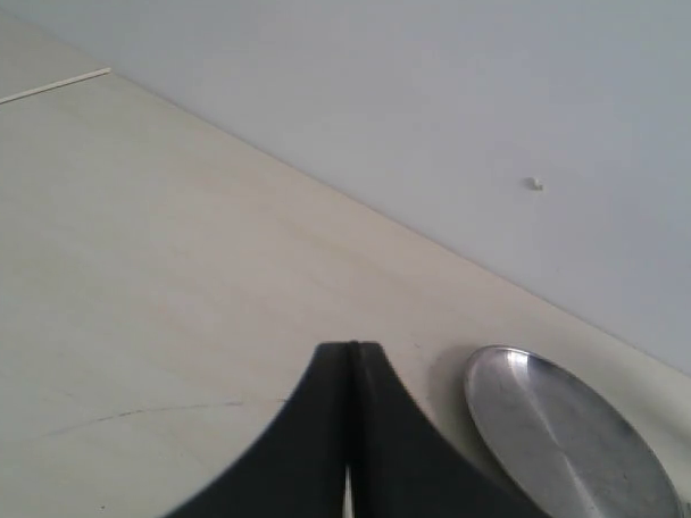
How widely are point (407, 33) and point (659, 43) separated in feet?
0.813

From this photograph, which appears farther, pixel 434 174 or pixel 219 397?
pixel 434 174

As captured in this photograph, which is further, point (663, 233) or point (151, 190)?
point (663, 233)

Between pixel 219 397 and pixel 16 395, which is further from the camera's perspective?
pixel 219 397

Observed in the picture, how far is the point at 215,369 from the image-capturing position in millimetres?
376

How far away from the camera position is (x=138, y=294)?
1.309ft

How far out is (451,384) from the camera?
482 millimetres

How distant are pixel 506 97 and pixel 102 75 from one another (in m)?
0.464

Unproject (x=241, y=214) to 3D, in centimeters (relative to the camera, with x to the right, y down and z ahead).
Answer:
(-10.2, -4.4, 54.7)

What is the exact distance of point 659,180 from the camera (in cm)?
61.2

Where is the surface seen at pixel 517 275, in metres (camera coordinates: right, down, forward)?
(0.216, 0.020, 0.705)

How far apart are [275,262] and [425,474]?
441 mm

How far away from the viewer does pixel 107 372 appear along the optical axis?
1.110 feet

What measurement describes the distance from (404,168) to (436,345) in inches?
9.37

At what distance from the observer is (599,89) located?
1.895ft

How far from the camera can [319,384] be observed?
9.6 centimetres

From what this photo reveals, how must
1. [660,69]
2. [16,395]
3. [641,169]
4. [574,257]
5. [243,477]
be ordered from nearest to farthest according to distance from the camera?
[243,477], [16,395], [660,69], [641,169], [574,257]

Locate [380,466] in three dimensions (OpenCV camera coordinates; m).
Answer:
(0.004, 0.027, 0.074)

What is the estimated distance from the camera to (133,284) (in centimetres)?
40.5

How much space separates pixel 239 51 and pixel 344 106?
0.135 metres

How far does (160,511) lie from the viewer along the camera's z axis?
289mm

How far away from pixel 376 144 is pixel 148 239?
1.004 ft

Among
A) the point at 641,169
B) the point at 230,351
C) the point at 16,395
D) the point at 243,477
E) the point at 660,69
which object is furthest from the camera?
the point at 641,169
